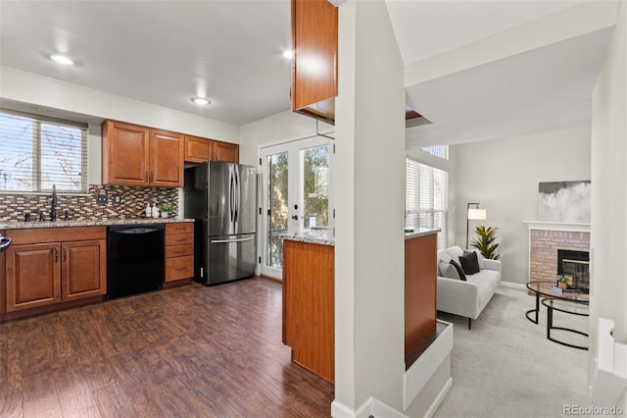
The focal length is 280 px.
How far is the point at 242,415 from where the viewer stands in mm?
1482

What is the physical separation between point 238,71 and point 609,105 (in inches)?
112

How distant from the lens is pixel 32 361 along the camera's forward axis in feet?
6.45

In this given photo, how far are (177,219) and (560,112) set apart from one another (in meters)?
4.34

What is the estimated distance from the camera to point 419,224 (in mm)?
4805

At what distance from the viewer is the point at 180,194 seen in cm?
443

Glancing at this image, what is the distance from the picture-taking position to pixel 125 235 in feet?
11.1

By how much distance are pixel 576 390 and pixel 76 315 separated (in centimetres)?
455

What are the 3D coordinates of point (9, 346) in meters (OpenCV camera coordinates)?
(-2.35, 1.06, 2.17)

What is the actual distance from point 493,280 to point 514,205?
1960 mm

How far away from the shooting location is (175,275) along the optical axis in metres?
3.87

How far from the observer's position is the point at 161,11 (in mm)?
2027

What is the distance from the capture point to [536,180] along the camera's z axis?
16.7 ft

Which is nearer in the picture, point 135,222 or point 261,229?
point 135,222

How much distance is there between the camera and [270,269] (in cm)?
436

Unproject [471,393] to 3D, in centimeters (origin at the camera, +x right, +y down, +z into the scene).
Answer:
(126, 147, 224)

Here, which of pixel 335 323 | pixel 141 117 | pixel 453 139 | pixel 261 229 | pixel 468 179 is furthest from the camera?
pixel 468 179

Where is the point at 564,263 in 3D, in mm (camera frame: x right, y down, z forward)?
(4124, 892, 4613)

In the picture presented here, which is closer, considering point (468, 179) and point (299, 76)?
point (299, 76)

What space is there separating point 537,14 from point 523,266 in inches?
203

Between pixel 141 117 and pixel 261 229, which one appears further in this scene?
pixel 261 229

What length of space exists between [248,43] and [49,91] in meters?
2.40

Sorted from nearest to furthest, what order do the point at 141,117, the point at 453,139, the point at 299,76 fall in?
the point at 299,76 < the point at 453,139 < the point at 141,117
